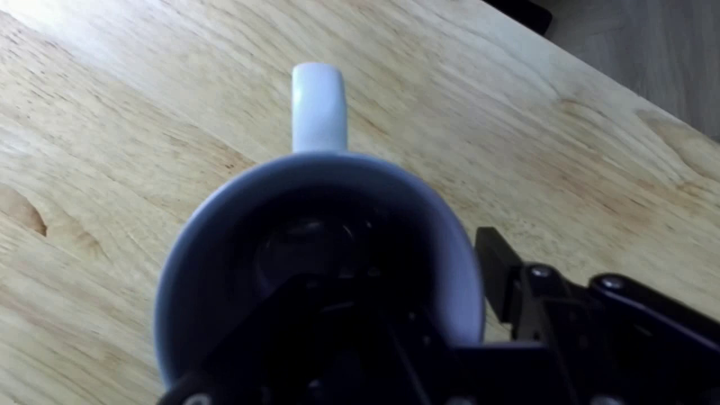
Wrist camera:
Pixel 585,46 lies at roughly 88.6 cm from the camera.
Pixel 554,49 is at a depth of 22.3 cm.
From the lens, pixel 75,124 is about 23.7 cm away.
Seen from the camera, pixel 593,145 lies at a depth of 22.6 cm.
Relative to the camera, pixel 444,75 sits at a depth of 22.6 cm.
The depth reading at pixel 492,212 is 23.2 cm.
